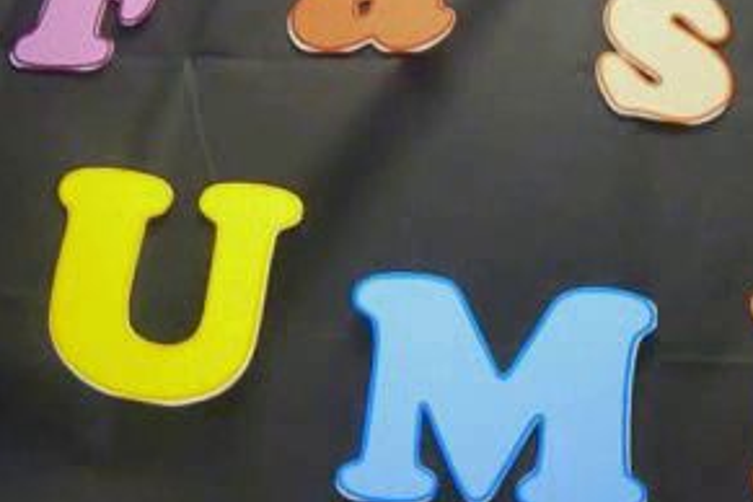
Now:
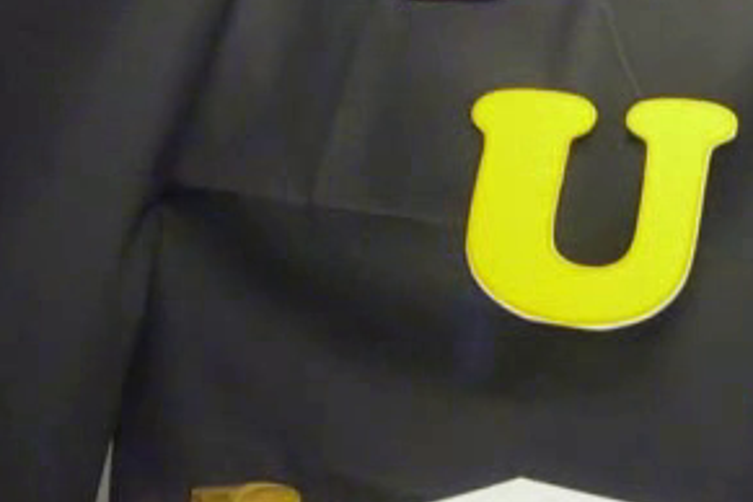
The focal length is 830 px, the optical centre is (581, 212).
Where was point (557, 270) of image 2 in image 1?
[131, 347]
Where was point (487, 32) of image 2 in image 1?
[83, 107]
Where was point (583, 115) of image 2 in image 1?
[160, 196]
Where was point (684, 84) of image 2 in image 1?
[257, 168]
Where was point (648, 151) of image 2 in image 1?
[217, 233]
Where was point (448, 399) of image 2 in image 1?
[35, 466]
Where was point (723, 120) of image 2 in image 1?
[289, 205]
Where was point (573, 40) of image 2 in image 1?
[159, 119]
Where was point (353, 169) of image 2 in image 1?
out of view
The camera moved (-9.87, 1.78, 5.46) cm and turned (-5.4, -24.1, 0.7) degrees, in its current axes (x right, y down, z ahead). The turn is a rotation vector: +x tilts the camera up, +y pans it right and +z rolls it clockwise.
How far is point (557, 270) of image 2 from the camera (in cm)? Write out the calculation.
Match in image 1: (131, 347)
Lens distortion: too large to triangulate
Estimated depth ≈ 94.9 cm
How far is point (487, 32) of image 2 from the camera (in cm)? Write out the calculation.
Match in image 1: (83, 107)
Lens distortion: too large to triangulate
Estimated depth ≈ 104.7 cm
